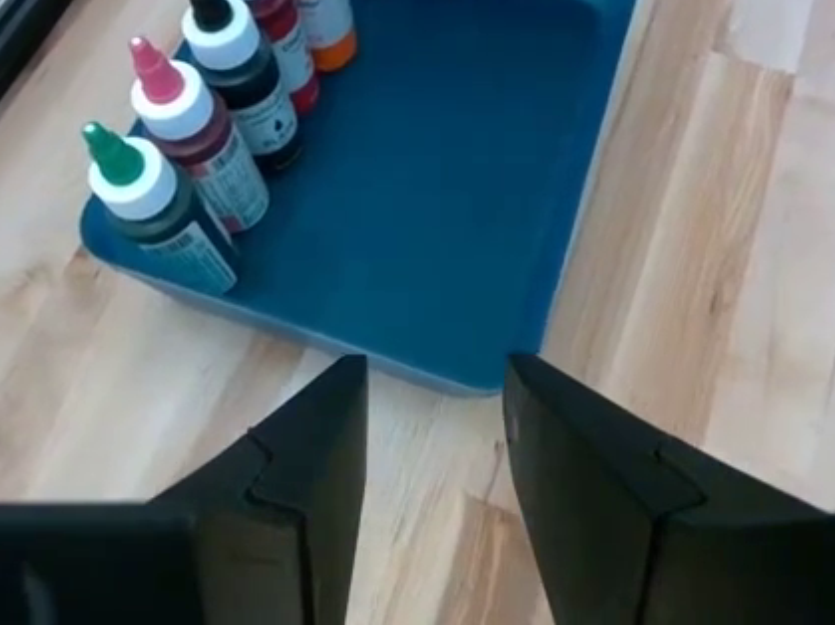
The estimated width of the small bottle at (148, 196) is 3 cm.
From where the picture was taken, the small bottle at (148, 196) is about 23 cm away.
